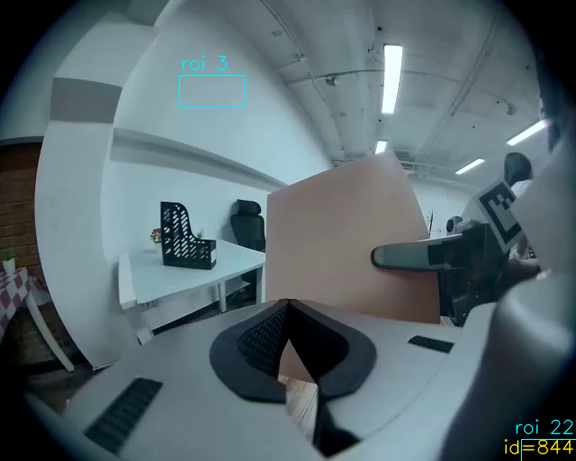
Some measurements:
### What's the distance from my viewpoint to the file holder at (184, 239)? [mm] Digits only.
552

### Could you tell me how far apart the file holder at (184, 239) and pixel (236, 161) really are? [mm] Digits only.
873

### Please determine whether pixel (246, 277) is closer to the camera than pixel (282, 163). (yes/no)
yes

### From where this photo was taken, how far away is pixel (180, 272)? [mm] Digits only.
509

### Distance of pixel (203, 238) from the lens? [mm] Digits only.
1103

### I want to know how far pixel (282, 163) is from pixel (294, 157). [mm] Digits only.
413

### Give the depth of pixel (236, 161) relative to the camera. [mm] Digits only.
1108

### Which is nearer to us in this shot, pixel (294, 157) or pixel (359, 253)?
pixel (359, 253)

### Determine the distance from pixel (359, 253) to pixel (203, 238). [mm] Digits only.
1266

